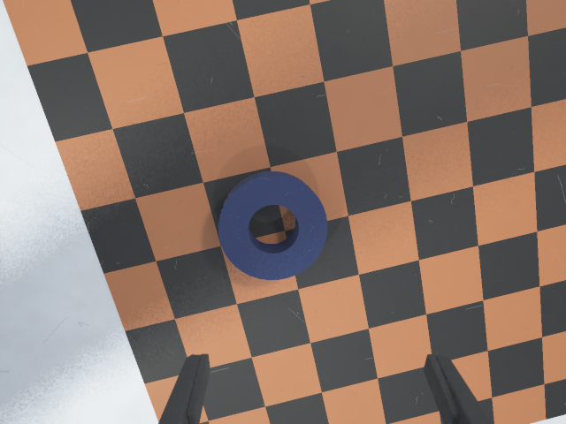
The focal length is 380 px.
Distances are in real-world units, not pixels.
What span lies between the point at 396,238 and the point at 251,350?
0.133 m

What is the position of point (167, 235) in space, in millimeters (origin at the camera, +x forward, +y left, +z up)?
(251, 77, -16)

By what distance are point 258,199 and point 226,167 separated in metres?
0.033

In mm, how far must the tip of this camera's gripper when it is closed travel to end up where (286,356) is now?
180

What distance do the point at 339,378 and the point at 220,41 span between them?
0.829ft

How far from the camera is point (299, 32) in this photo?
0.748ft

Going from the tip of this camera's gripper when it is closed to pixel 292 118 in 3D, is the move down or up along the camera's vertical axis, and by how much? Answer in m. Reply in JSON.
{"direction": "up", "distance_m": 0.104}

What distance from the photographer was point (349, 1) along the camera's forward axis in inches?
8.91

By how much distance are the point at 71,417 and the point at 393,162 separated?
0.297 metres

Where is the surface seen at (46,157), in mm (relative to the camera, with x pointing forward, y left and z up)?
(233, 147, 34)

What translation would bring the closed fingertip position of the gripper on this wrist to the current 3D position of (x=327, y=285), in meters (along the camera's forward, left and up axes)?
(0.158, -0.022, -0.009)

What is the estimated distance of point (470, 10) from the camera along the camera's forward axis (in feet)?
0.766

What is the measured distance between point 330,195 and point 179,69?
12.4 cm

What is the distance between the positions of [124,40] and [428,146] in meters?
0.201

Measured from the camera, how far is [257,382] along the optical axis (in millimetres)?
284

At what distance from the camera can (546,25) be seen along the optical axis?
240 millimetres

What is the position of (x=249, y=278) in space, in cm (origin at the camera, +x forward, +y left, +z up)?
(26.3, 2.3, -4.7)

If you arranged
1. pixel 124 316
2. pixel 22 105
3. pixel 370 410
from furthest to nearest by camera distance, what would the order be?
1. pixel 370 410
2. pixel 124 316
3. pixel 22 105

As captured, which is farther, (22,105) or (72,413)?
(72,413)

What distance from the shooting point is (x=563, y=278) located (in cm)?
28.5

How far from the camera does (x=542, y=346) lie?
0.299 meters

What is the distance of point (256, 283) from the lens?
0.264 meters

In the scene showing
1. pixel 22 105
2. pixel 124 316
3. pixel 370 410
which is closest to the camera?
pixel 22 105

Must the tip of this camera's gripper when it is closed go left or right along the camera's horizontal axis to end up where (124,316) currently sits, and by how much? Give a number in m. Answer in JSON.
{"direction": "left", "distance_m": 0.121}

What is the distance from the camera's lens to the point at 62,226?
244 mm

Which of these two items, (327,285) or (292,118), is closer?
(292,118)

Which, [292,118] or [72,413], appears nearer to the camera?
[292,118]
